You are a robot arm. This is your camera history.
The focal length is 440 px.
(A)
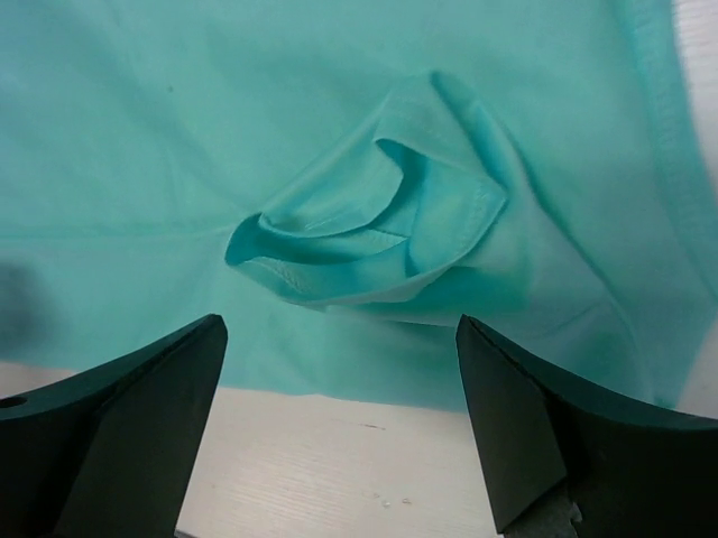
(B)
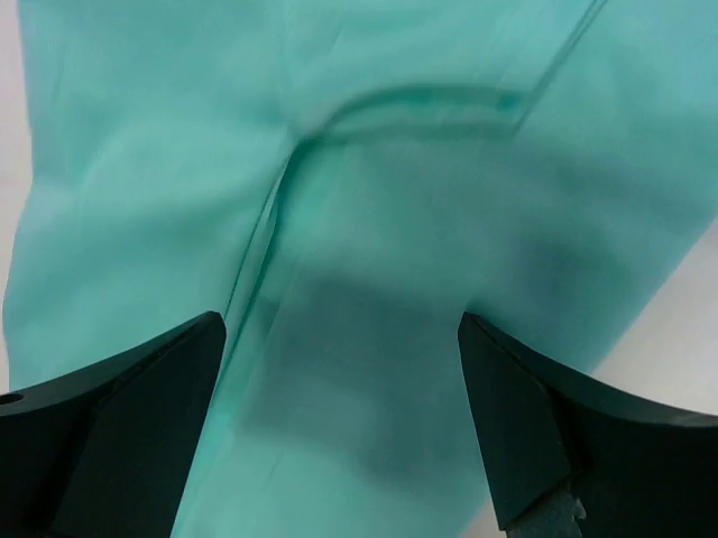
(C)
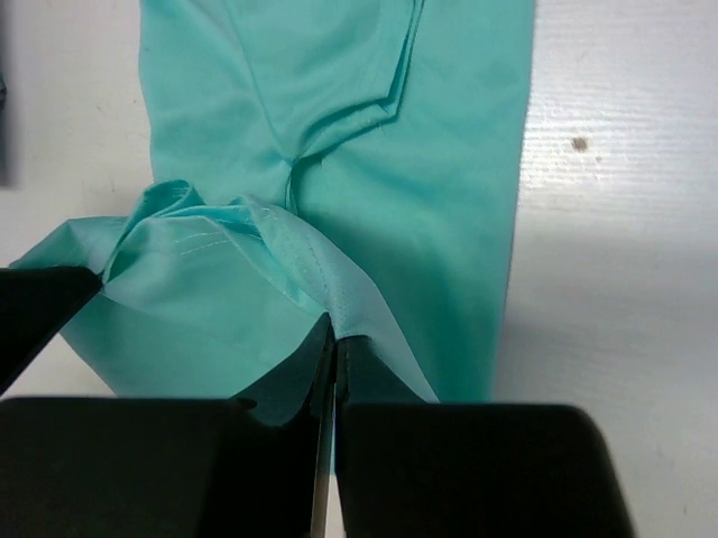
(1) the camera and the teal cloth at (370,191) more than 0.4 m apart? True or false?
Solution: false
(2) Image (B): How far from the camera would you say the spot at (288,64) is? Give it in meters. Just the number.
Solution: 0.141
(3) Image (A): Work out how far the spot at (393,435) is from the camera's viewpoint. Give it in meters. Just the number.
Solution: 0.250
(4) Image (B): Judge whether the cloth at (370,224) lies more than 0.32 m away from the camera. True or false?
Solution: false
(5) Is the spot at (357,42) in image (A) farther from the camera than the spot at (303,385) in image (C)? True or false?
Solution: true
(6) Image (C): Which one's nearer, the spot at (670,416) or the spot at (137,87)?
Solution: spot at (670,416)
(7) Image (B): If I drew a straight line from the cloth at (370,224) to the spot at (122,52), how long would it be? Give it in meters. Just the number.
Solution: 0.109
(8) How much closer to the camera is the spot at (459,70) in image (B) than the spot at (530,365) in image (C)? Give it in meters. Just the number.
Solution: 0.098
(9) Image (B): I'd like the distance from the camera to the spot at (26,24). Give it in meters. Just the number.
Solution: 0.164
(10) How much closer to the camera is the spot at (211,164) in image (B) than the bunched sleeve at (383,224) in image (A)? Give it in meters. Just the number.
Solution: 0.051
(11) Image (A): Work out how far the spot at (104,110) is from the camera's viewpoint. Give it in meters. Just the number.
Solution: 0.271
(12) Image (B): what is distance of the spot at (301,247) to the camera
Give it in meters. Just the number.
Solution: 0.161
